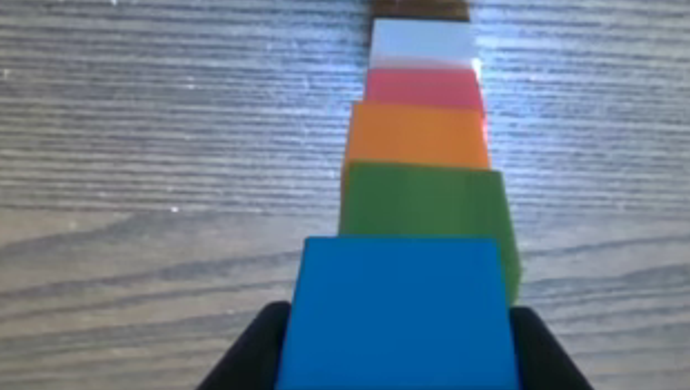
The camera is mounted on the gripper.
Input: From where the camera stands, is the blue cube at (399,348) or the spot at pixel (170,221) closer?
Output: The blue cube at (399,348)
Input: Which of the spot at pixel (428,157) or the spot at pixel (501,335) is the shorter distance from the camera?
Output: The spot at pixel (501,335)
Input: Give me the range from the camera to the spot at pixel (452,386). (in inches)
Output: 3.1 in
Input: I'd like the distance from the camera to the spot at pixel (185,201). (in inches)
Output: 8.8 in
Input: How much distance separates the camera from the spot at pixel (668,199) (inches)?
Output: 8.3 in
